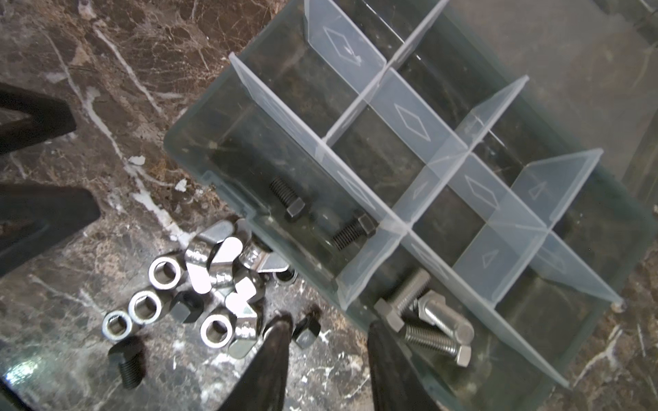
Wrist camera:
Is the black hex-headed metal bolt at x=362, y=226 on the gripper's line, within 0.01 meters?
No.
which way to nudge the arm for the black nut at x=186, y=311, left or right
Left.
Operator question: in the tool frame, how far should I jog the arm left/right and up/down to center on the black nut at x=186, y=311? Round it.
Left: 0.10 meters / down: 0.05 meters.
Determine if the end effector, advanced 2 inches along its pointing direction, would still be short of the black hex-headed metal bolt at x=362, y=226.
Yes.
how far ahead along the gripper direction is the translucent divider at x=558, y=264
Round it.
Roughly 0.07 meters.
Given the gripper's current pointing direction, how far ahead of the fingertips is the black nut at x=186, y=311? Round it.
Roughly 0.06 meters.
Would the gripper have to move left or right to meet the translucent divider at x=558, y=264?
Right.
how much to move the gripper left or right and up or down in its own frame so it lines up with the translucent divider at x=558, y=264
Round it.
Right: 0.17 meters / down: 0.03 meters.
